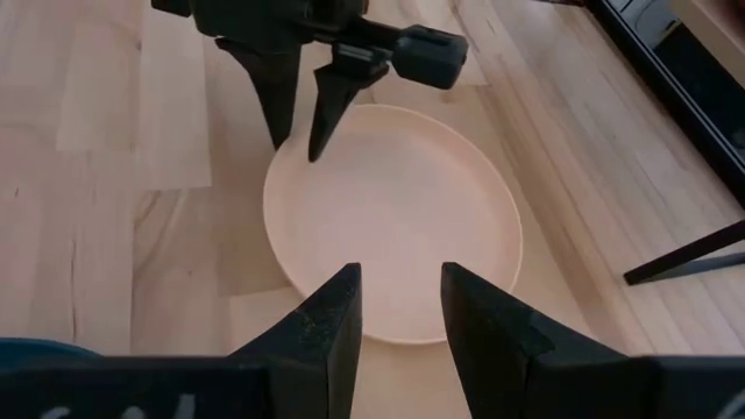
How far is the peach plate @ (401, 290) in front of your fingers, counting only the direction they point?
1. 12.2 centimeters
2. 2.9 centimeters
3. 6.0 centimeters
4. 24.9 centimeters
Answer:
1. 12.2 centimeters
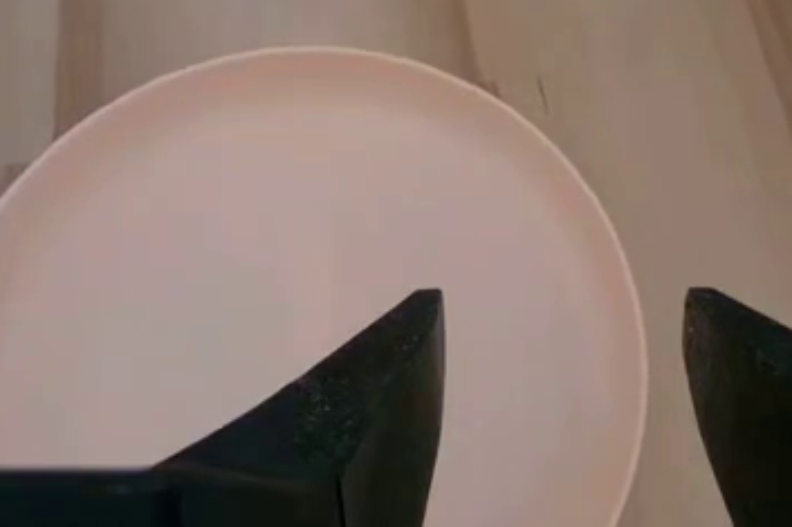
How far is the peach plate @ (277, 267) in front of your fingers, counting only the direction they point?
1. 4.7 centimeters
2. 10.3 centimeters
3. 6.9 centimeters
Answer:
2. 10.3 centimeters
